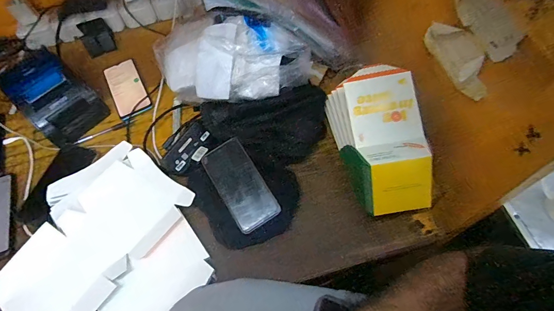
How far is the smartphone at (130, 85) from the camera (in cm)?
73.7
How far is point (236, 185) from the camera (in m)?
0.57
